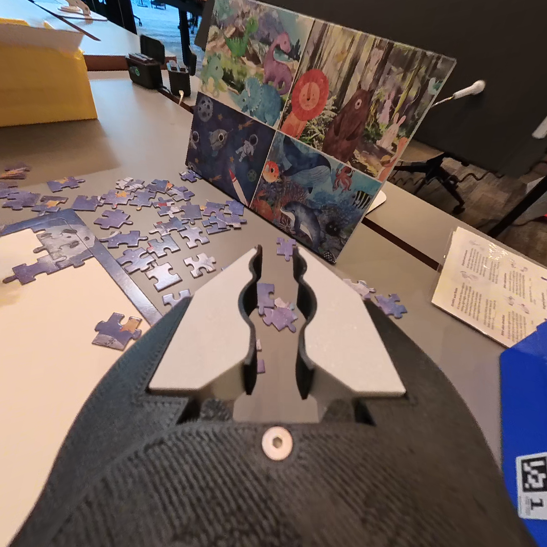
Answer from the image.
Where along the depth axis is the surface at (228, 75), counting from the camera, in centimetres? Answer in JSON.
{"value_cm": 33.1}
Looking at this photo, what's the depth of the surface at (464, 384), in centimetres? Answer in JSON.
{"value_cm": 24.3}
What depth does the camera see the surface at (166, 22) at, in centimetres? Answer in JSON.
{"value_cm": 423.0}
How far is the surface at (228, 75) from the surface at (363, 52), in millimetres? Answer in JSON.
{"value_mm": 180}
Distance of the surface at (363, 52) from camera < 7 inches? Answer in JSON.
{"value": false}
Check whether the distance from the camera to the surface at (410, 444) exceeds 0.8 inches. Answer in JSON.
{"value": true}
